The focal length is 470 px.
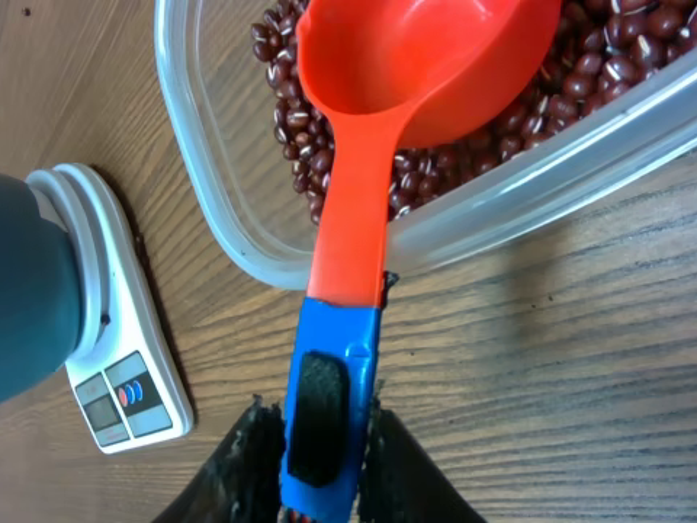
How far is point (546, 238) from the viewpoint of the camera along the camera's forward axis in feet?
0.506

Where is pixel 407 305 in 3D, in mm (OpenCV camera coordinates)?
(23, 18, 192)

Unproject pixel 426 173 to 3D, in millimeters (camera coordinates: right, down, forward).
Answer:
(23, -26, 142)

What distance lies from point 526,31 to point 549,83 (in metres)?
0.020

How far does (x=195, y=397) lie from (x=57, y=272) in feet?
0.385

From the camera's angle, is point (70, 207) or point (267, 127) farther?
point (70, 207)

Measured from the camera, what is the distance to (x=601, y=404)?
0.493 ft

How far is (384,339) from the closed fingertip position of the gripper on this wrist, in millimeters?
109

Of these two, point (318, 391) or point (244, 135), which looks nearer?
point (318, 391)

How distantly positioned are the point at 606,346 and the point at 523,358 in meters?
0.026

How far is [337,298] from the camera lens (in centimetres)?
8.8

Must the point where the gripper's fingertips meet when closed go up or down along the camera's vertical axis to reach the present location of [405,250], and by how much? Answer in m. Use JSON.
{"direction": "up", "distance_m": 0.037}

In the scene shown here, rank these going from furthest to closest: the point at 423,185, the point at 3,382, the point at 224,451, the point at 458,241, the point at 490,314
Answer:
the point at 3,382
the point at 490,314
the point at 423,185
the point at 458,241
the point at 224,451

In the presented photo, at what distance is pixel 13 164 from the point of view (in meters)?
0.487

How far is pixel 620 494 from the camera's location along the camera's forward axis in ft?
0.493

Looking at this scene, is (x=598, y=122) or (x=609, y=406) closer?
(x=598, y=122)

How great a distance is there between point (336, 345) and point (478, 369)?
0.106 m

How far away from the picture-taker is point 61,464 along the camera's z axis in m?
0.511

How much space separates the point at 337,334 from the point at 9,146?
556mm

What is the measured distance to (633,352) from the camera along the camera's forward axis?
143 millimetres

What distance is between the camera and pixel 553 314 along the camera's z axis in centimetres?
15.6

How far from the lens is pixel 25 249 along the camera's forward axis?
26.9 centimetres

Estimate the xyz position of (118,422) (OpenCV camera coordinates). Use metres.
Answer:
(-0.176, 0.123, 0.351)

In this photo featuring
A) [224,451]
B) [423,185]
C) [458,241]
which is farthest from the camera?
[423,185]

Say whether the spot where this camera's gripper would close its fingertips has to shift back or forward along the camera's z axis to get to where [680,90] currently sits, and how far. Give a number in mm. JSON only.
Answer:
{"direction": "back", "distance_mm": 26}

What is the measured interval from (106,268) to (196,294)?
0.241ft

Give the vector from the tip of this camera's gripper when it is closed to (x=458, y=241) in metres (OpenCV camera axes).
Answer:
(0.027, -0.038, 0.004)
